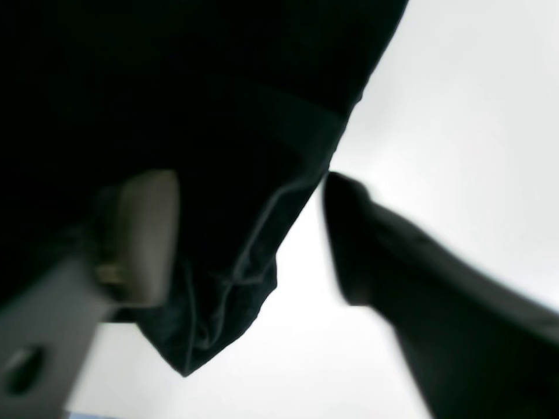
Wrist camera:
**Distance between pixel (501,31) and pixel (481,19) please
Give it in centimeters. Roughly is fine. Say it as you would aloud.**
Two centimetres

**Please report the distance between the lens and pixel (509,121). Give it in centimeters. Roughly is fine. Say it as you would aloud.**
Twenty-four centimetres

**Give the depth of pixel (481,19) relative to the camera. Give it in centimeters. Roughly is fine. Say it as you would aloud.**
Twenty-one centimetres

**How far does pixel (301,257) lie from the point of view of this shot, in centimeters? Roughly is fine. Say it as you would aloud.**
Twenty-two centimetres

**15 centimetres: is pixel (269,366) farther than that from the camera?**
Yes

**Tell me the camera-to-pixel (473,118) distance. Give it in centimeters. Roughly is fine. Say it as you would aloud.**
Twenty-three centimetres

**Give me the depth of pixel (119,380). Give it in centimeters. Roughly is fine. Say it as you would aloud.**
Twenty-one centimetres

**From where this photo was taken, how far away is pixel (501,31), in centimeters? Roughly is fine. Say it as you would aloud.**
Twenty-one centimetres

